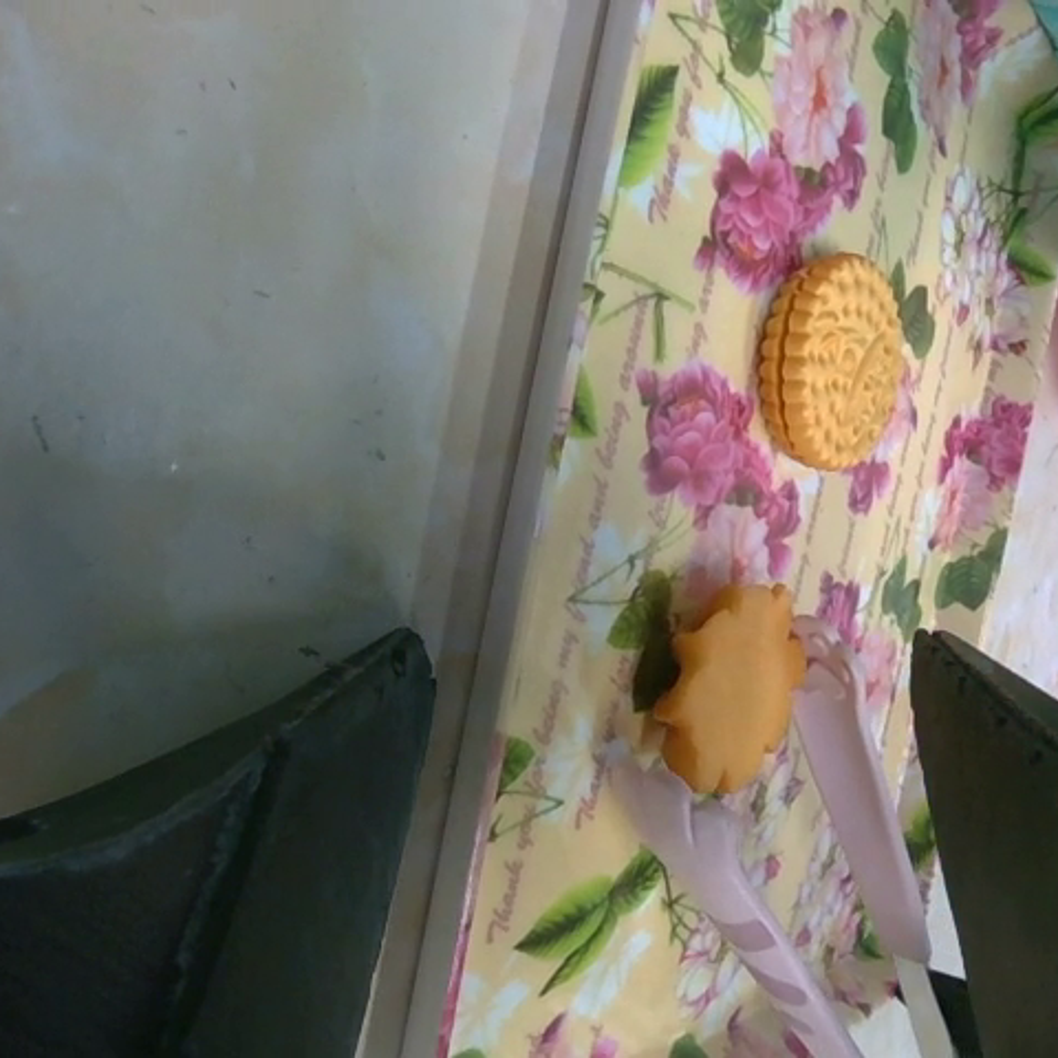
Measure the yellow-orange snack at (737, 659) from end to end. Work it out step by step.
Physical size ≈ 4.4 cm
Edge pixels: (699, 792), (759, 587)
Size in the image = sqrt((759 - 699)^2 + (792 - 587)^2) = 214 px
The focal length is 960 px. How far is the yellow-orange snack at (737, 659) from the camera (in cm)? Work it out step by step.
Distance from the camera = focal length * physical size / size in the image = 960 * 4.4 / 214 = 19.7 cm
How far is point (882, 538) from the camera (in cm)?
26.7
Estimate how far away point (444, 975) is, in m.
0.157
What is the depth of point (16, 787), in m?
0.111
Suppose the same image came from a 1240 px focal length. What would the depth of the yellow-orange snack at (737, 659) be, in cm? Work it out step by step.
Distance from the camera = focal length * physical size / size in the image = 1240 * 4.4 / 214 = 25.5 cm
